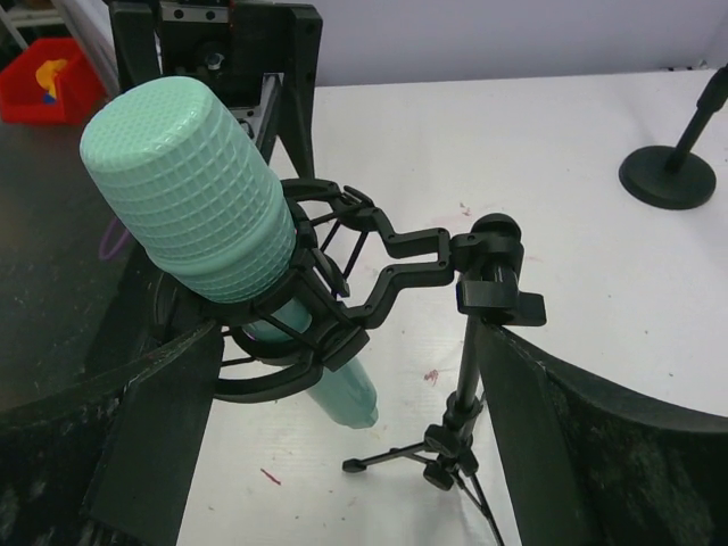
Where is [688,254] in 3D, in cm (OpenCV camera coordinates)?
(37.0, -2.4, 50.8)

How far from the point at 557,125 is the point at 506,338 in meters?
0.643

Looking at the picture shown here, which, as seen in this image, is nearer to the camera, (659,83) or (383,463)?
(383,463)

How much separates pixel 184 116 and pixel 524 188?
55.5 cm

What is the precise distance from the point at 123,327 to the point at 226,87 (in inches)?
12.64

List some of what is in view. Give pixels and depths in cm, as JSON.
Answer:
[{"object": "red bin", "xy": [46, 74], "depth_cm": 81.4}]

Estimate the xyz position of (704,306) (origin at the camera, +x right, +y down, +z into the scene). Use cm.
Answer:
(35.7, 3.3, 46.7)

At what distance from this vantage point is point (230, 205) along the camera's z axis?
119mm

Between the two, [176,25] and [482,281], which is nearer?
[482,281]

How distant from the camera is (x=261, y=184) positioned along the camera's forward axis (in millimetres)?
127

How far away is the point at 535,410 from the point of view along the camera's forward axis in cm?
9.9

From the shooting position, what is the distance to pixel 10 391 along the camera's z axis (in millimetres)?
478

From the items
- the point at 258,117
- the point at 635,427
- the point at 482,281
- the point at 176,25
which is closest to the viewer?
the point at 635,427

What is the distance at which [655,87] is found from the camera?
70.0 cm

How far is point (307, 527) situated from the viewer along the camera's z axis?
378 millimetres

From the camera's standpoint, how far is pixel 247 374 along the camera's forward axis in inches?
18.48

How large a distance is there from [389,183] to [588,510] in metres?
0.572

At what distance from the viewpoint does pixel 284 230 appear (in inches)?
5.62
